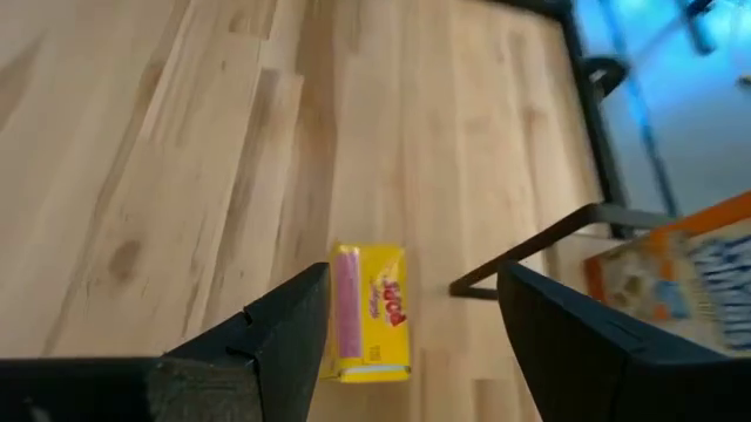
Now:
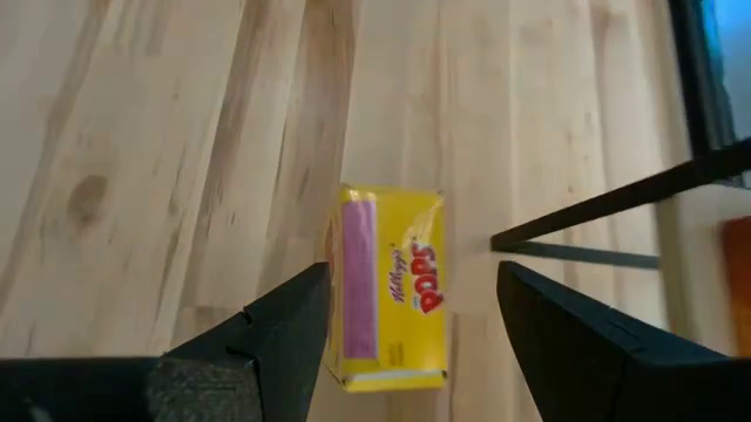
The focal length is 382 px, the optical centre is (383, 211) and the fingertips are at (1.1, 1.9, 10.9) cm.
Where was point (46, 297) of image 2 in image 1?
[88, 340]
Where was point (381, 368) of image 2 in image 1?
[365, 363]
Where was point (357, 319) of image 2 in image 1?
[347, 331]
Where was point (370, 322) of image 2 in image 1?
[356, 333]
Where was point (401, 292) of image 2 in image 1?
[377, 312]
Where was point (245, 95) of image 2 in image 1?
[252, 178]
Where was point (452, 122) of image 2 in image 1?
[414, 194]
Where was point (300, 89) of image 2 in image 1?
[295, 171]
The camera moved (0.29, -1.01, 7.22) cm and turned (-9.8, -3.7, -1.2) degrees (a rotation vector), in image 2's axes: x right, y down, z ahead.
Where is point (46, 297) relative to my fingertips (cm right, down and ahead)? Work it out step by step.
In image 1: (88, 340)
Lens distortion: small
Without the rotation = (88, 340) rotated by (9.8, 3.7, 1.2) degrees = (134, 261)
Shift in x = 134 - 46 = 88 px
Pixels from centre = 134 - 383 = -249 px
Depth = (focal length · move right - pixels from centre · move ahead) / shift = (382 · 0.29 - (-249) · 7.22) / 88 = (110.78 - (-1797.78)) / 88 = 1908.56 / 88 = 21.7 cm
Right of the camera ≈ -19.4 cm
Down from the camera ≈ 4.9 cm
Offset = (right, down, depth) - fingertips = (-19.4, 4.9, 21.7) - (1.1, 1.9, 10.9) = (-20.5, 3.0, 10.8) cm
Between the fingers? no
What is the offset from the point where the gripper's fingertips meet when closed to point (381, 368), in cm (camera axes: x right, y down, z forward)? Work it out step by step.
In image 1: (365, 363)
Lens distortion: small
Without the rotation = (365, 363) rotated by (9.8, 3.7, 1.2) degrees = (388, 291)
Shift in y = 291 - 368 = -77 px
Pixels from centre = 291 - 211 = 80 px
Depth = (focal length · move down - pixels from centre · move ahead) / shift = (382 · (-1.01) - 80 · 7.22) / (-77) = (-385.82 - 577.6) / (-77) = -963.42 / (-77) = 12.5 cm
Right of the camera = (x - centre x) · depth / focal length = (381 - 383) · 12.5 / 382 = -0.1 cm
Down from the camera = (y - centre y) · depth / focal length = (368 - 211) · 12.5 / 382 = 5.1 cm
Offset = (right, down, depth) - fingertips = (-0.1, 5.1, 12.5) - (1.1, 1.9, 10.9) = (-1.2, 3.2, 1.6) cm
Between the fingers? no
